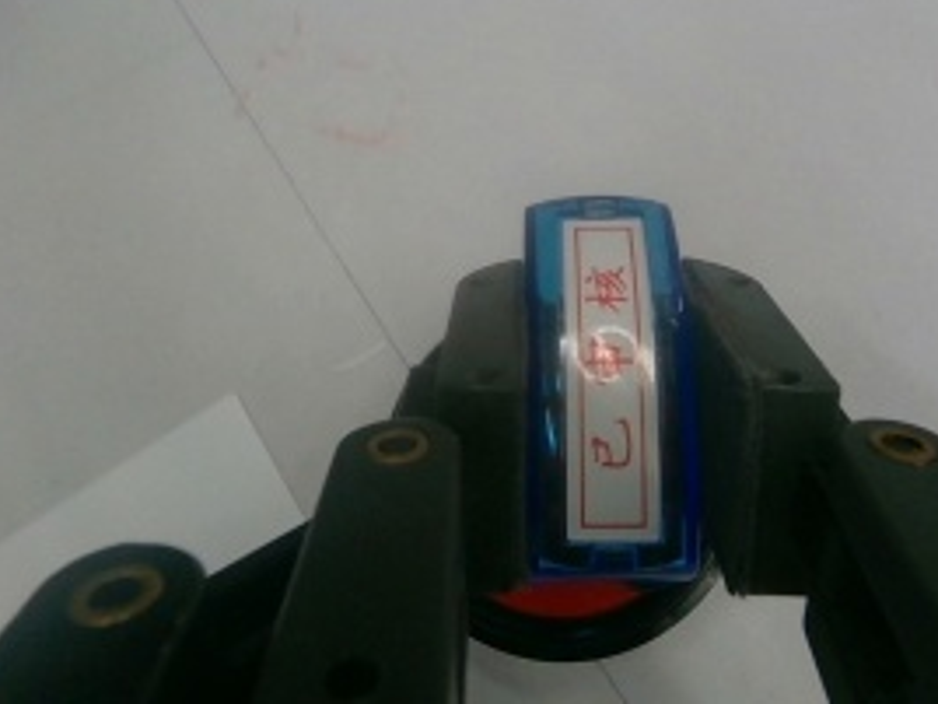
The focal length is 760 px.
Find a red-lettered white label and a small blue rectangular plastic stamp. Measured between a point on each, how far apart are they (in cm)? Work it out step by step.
Red-lettered white label: at (603, 260), depth ≈ 9.6 cm
Small blue rectangular plastic stamp: at (614, 464), depth ≈ 8.8 cm
Difference in the image plane ≈ 2.4 cm
Depth difference = 9.6 − 8.8 = 0.8 cm
Total distance = √(difference in the image plane² + depth difference²) = √(2.4² + 0.8²) = 2.5 cm
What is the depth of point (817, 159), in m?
0.18
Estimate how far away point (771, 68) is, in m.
0.20
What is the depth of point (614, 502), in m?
0.09
